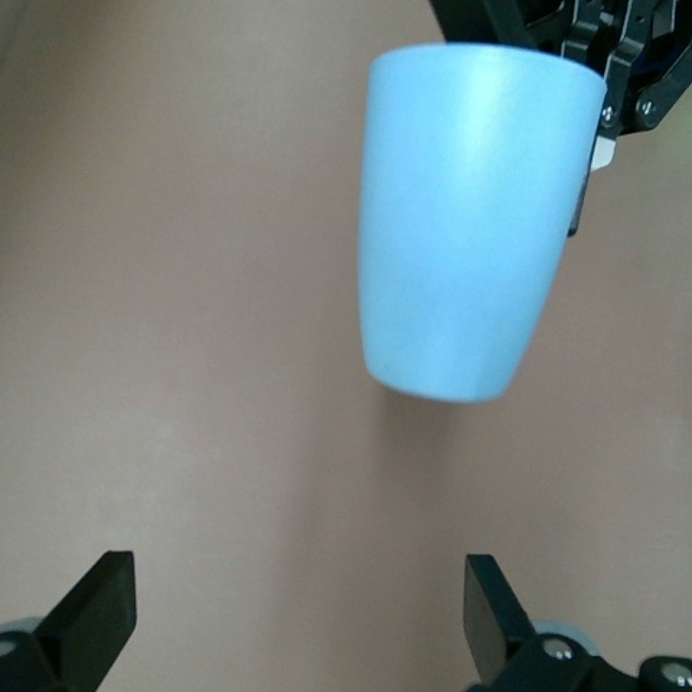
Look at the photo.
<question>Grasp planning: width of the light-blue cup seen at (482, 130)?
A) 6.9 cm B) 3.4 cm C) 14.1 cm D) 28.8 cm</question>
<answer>A) 6.9 cm</answer>
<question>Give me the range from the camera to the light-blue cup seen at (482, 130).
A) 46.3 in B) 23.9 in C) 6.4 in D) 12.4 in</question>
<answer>C) 6.4 in</answer>
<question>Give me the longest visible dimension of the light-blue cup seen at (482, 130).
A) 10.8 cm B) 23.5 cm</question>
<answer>A) 10.8 cm</answer>
